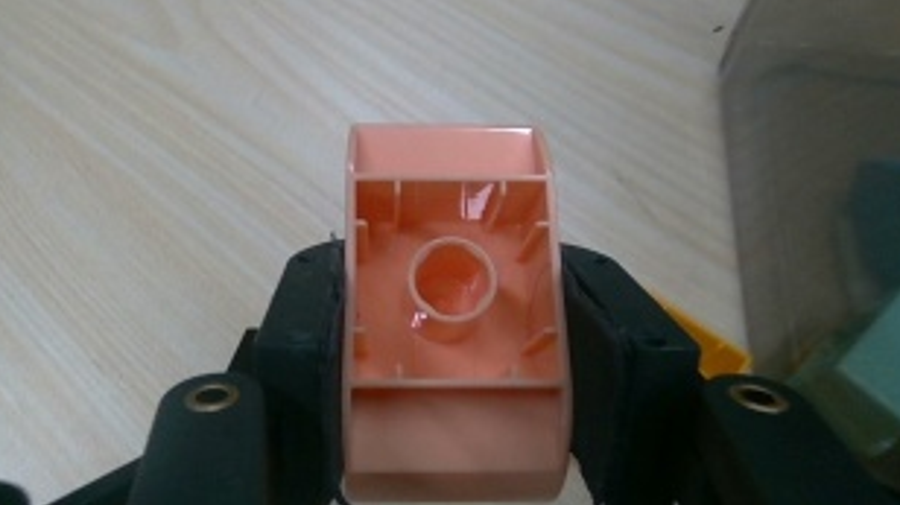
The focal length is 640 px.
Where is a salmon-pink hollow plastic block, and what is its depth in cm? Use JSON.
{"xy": [457, 389], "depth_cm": 8.7}
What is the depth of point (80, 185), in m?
0.209
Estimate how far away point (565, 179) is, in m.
0.207
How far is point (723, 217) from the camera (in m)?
0.200
